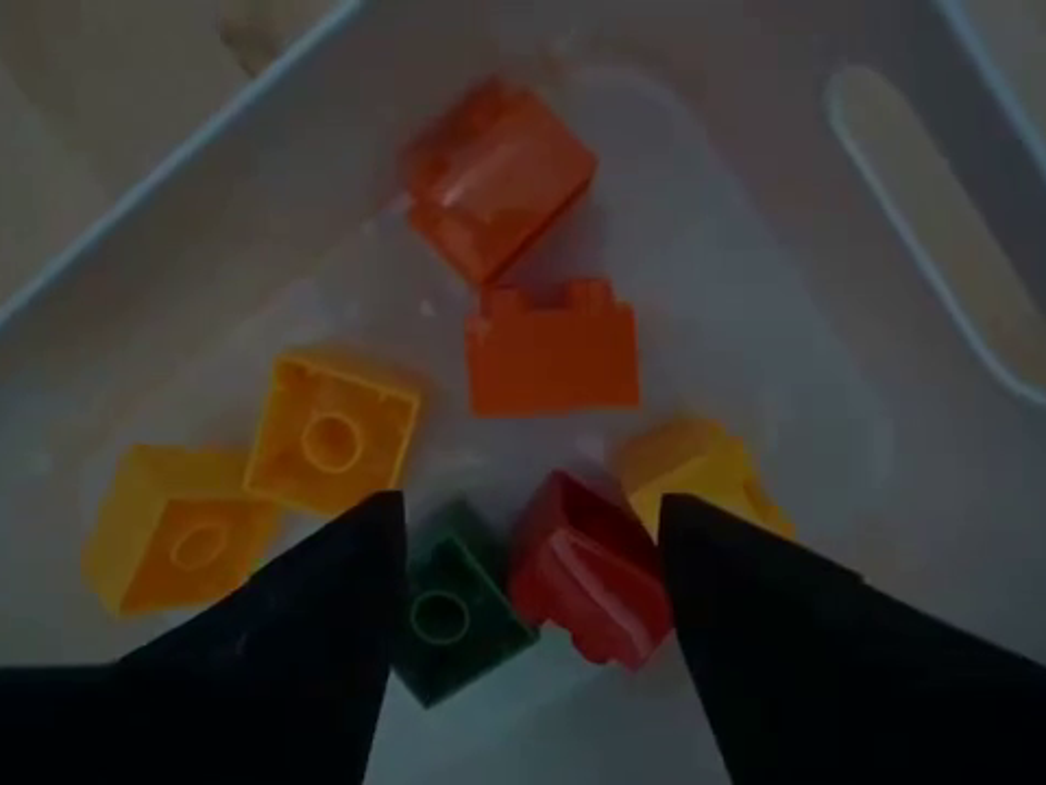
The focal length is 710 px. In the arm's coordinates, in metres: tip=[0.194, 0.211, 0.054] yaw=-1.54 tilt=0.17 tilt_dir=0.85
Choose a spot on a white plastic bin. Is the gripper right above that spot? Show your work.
White plastic bin: at (970, 489)
Spot straight below the gripper: (549, 414)
Gap right in the picture ≈ 0.097 m
Gap up in the picture ≈ -0.016 m
Picture right, in the arm's axes = (cos(yaw), sin(yaw)) = (cos(-1.54), sin(-1.54)) = (0.031, -1.000)
Picture up, in the arm's axes = (-sin(yaw), cos(yaw)) = (1.000, 0.031)
Move = gap right * picture right + gap up * picture up = 0.097 * (0.031, -1.000) + (-0.016) * (1.000, 0.031) = (-0.013, -0.097) m
New position = tip + move = (0.194, 0.211) + (-0.013, -0.097) = (0.181, 0.114) m
Length of the move = sqrt((-0.013)^2 + (-0.097)^2) = 0.098 m
Lined up (within 0.02 m)? 0.098 >= 0.02, so no
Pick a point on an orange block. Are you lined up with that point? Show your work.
Orange block: at (554, 356)
Spot straight below the gripper: (549, 414)
Gap right in the picture ≈ 0.001 m
Gap up in the picture ≈ 0.018 m
Picture right, in the arm's axes = (cos(yaw), sin(yaw)) = (cos(-1.54), sin(-1.54)) = (0.031, -1.000)
Picture up, in the arm's axes = (-sin(yaw), cos(yaw)) = (1.000, 0.031)
Move = gap right * picture right + gap up * picture up = 0.001 * (0.031, -1.000) + 0.018 * (1.000, 0.031) = (0.018, 0.000) m
New position = tip + move = (0.194, 0.211) + (0.018, 0.000) = (0.212, 0.211) m
Length of the move = sqrt(0.018^2 + 0.000^2) = 0.018 m
Lined up (within 0.02 m)? 0.018 < 0.02, so yes
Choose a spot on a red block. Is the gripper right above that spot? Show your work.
Red block: at (587, 574)
Spot straight below the gripper: (549, 414)
Gap right in the picture ≈ 0.008 m
Gap up in the picture ≈ -0.024 m
Picture right, in the arm's axes = (cos(yaw), sin(yaw)) = (cos(-1.54), sin(-1.54)) = (0.031, -1.000)
Picture up, in the arm's axes = (-sin(yaw), cos(yaw)) = (1.000, 0.031)
Move = gap right * picture right + gap up * picture up = 0.008 * (0.031, -1.000) + (-0.024) * (1.000, 0.031) = (-0.024, -0.009) m
New position = tip + move = (0.194, 0.211) + (-0.024, -0.009) = (0.170, 0.202) m
Length of the move = sqrt((-0.024)^2 + (-0.009)^2) = 0.026 m
Lined up (within 0.02 m)? 0.026 >= 0.02, so no
